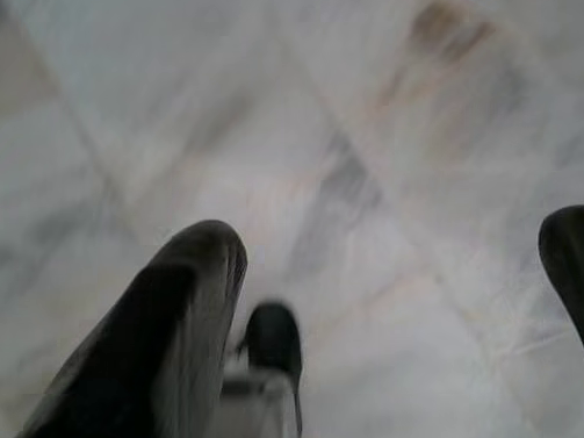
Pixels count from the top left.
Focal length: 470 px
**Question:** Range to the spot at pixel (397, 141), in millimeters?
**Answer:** ~671 millimeters

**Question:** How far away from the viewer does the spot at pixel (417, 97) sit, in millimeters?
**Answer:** ~678 millimeters

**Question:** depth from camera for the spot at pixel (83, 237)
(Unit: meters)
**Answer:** ~0.679 meters

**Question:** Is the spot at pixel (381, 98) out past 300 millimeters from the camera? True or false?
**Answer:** true

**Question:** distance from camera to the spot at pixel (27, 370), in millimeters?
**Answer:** ~665 millimeters

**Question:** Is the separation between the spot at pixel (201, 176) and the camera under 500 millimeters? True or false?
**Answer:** false

